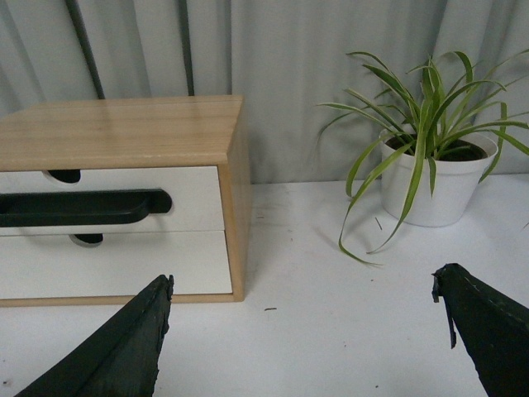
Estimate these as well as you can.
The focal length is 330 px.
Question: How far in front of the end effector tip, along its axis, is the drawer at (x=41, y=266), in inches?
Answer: Approx. 8.8 inches.

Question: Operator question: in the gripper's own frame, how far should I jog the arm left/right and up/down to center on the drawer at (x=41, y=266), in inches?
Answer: Left: 10.9 inches, down: 7.6 inches.

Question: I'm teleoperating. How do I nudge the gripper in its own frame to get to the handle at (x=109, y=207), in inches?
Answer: Left: 6.4 inches, down: 3.8 inches, forward: 7.9 inches.

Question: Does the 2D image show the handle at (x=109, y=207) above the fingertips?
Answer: Yes.

